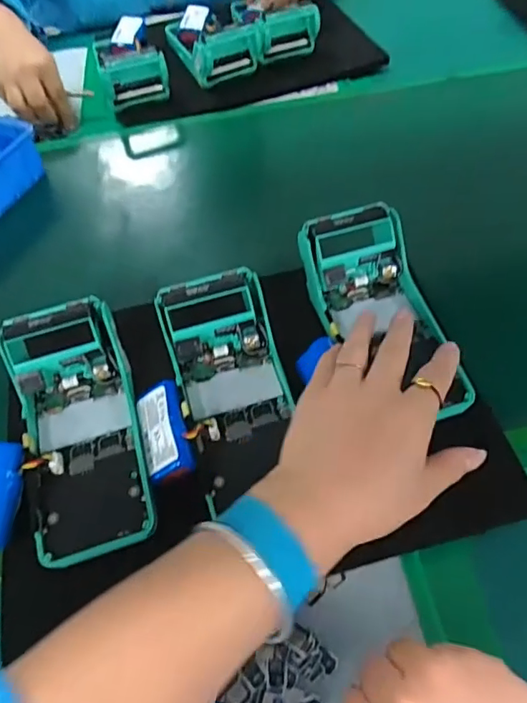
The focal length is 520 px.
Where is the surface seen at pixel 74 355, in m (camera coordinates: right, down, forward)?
(-0.134, 0.003, 0.369)

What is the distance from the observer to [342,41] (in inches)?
27.44

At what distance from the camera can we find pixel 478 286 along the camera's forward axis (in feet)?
2.92

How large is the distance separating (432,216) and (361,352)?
0.65 m

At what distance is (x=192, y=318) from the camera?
0.40 metres

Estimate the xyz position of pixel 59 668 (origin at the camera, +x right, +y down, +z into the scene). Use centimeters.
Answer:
(-7.7, 11.9, 19.6)

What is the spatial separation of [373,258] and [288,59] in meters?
0.42

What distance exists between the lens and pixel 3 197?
54.5cm

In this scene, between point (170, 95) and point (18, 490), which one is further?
point (170, 95)

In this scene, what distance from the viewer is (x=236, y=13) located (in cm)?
73.8

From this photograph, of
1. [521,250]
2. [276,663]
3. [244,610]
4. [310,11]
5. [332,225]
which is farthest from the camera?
[521,250]

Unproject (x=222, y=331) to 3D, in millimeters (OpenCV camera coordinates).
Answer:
(-30, -14, 375)

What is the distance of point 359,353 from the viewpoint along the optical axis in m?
0.33

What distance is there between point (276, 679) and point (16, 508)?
7.71 inches

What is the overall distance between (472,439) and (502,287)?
60.0 cm

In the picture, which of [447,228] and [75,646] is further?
[447,228]

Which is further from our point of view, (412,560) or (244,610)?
(412,560)

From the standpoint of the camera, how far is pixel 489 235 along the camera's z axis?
86.8 centimetres

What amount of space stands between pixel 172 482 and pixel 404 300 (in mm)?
230

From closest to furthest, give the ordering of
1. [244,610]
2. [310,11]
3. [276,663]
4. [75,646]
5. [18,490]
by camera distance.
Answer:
1. [75,646]
2. [244,610]
3. [276,663]
4. [18,490]
5. [310,11]

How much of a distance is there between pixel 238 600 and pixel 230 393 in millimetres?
171

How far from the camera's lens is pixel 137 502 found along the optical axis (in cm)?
33.5

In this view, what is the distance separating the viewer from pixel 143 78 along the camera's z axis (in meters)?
0.62
